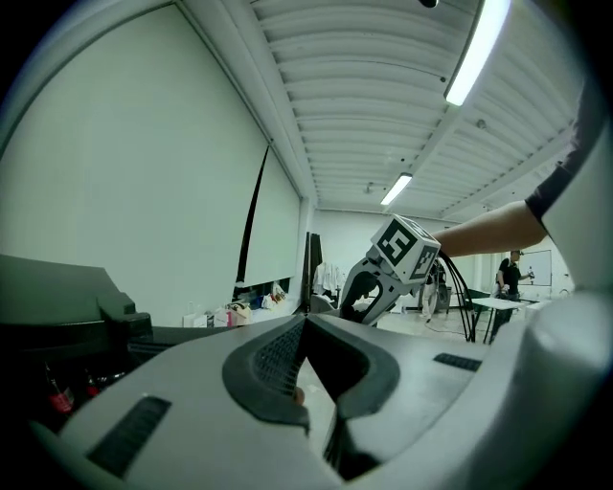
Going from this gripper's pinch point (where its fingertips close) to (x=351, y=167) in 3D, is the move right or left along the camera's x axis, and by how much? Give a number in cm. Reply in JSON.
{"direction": "right", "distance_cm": 85.5}

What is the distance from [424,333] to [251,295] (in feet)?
10.20

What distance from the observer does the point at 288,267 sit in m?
2.81

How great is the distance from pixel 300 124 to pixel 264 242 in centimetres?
167.8

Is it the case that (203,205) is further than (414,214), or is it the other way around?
(414,214)

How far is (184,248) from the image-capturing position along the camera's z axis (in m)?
0.78

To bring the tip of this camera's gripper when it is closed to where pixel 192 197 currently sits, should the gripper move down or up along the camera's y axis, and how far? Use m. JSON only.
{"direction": "up", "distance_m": 0.365}

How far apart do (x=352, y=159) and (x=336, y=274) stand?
7.072ft

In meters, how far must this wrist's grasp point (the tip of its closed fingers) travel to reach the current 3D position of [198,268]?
1.13

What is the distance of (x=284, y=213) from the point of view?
7.881 ft

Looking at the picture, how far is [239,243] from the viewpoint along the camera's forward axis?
4.561 feet

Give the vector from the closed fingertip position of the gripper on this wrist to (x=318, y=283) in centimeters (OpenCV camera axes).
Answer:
(25.5, 72.1, 272.3)

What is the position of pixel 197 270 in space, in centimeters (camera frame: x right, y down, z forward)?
(-77.9, 18.4, 90.6)

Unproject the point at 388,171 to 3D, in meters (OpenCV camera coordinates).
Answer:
(1.568, -1.388, 2.353)

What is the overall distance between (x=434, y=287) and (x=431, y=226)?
6.433 ft

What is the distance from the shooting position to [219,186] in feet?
3.33

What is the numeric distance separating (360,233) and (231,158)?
11.768ft

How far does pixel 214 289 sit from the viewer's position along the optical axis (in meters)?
1.08

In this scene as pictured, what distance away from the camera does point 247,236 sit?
148.5 centimetres

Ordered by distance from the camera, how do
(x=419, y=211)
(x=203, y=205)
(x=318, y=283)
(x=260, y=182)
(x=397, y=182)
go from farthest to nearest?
(x=419, y=211)
(x=318, y=283)
(x=397, y=182)
(x=260, y=182)
(x=203, y=205)

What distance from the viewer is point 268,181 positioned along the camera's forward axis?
174.9 centimetres

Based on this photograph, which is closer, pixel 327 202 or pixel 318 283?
pixel 318 283

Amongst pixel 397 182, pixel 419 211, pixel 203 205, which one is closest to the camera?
pixel 203 205

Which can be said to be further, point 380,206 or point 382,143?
point 380,206

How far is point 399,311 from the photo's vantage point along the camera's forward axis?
3.24 meters

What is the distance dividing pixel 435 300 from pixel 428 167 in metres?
2.92

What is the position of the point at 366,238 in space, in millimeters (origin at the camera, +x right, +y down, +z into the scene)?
(1689, -176, 3836)
